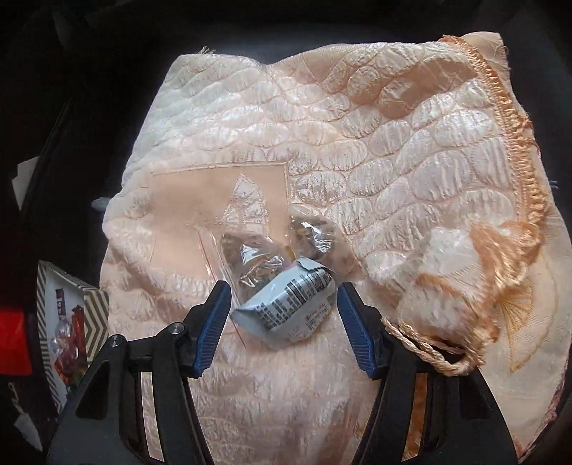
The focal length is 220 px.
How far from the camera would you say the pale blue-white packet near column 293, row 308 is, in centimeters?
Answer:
13.0
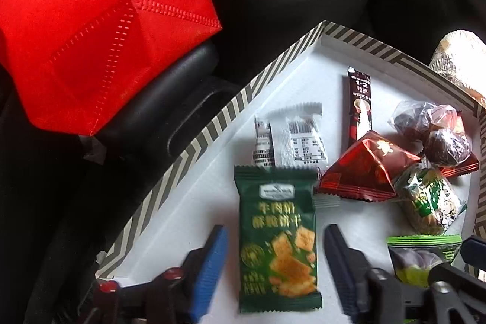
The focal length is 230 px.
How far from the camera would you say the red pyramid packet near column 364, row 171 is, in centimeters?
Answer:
13.2
